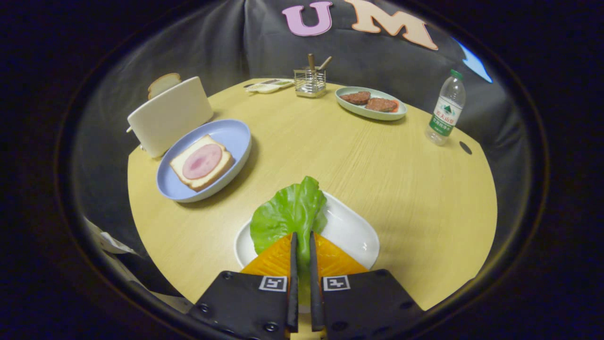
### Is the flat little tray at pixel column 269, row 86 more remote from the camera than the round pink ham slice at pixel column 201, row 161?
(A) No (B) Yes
B

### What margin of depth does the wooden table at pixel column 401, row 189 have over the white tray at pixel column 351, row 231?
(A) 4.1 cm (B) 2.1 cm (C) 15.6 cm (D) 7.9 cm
A

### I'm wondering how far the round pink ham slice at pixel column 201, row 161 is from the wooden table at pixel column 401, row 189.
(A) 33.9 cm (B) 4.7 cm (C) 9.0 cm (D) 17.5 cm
A

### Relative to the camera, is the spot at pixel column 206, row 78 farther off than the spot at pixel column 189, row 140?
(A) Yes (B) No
A

